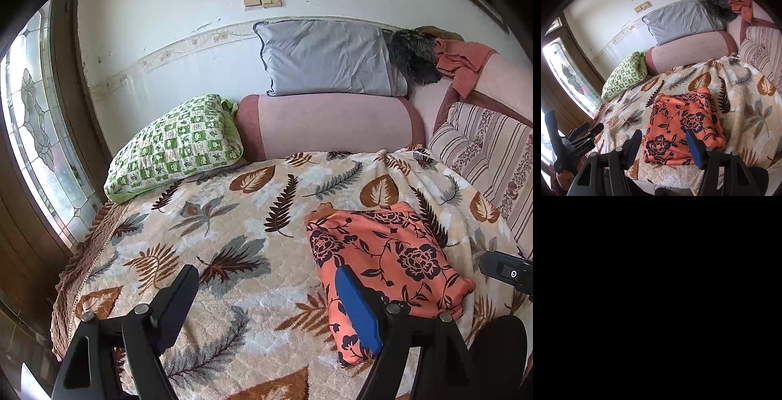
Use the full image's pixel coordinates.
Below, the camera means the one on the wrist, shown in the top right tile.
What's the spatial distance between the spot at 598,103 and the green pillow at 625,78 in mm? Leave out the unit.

761

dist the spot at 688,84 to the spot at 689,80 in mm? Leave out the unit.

37

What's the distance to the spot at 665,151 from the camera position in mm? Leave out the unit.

231

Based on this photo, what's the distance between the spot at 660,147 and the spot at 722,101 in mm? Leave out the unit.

278

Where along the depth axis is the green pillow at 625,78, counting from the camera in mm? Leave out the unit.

684

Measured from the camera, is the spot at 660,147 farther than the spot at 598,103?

Nope

